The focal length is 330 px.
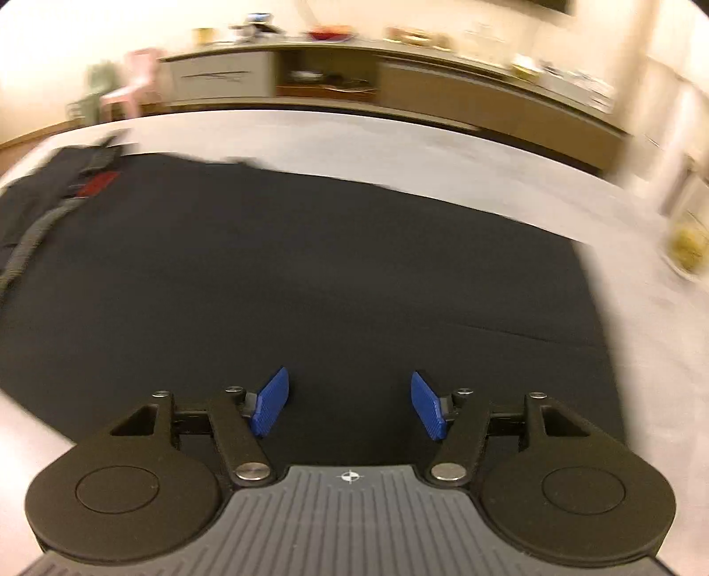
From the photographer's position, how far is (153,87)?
5.066ft

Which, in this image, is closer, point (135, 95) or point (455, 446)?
point (455, 446)

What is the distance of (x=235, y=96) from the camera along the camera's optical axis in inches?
50.99

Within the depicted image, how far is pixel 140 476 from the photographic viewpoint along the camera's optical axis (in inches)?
1.93

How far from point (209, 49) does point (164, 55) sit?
2.163ft

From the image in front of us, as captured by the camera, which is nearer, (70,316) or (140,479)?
(140,479)

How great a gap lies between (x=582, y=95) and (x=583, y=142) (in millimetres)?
226

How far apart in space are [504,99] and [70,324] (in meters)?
1.473

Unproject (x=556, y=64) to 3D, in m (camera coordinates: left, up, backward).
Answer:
(-0.962, 1.115, -1.058)

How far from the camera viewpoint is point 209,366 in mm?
139

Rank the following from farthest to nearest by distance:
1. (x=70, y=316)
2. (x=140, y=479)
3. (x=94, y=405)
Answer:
(x=70, y=316) → (x=94, y=405) → (x=140, y=479)

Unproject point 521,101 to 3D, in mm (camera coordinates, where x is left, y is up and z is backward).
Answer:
(-687, 808, -1061)

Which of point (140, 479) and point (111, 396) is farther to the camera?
point (111, 396)

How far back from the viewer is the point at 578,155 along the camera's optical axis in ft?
3.750

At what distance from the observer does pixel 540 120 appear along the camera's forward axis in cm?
109.2

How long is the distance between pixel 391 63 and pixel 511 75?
495 millimetres

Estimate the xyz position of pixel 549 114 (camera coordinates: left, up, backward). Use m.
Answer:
(-0.822, 0.772, -1.059)

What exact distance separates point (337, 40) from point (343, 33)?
0.057 metres

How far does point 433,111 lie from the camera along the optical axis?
1201 mm

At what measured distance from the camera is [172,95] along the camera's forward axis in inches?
51.52

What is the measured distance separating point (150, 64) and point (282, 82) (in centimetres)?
110.1

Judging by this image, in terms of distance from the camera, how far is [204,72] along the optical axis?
120.6cm

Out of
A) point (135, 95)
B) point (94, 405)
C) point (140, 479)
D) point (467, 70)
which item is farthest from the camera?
point (135, 95)
